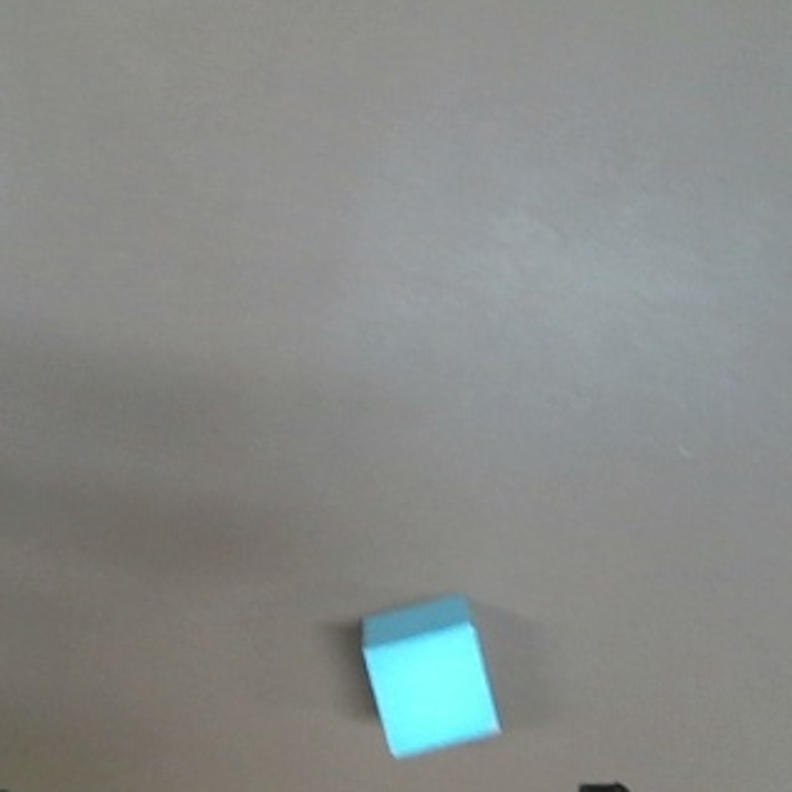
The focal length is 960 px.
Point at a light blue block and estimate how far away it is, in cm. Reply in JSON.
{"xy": [419, 652], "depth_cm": 50.2}
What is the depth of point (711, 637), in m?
0.559
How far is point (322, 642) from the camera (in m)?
0.561
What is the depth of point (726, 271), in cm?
53.1
